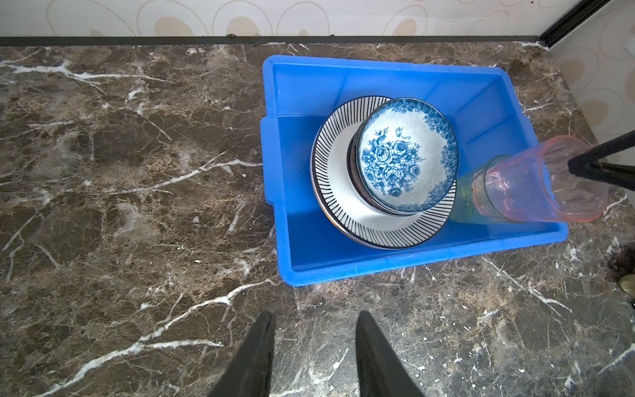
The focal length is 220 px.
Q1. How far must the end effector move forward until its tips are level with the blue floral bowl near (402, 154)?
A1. 21.6 cm

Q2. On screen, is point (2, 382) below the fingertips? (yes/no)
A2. yes

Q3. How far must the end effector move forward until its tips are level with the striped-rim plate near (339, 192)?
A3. 21.0 cm

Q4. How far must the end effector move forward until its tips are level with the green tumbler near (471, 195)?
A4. 20.5 cm

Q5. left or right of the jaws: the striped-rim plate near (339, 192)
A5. right

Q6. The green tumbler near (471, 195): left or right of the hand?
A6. right

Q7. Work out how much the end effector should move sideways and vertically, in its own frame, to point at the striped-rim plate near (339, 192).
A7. right by 3.6 cm / down by 4.0 cm

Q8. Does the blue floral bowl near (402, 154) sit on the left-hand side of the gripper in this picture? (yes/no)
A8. no

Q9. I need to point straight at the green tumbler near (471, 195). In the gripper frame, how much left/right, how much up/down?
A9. right by 21.4 cm / down by 4.3 cm

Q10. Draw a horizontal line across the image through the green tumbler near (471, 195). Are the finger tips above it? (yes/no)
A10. no

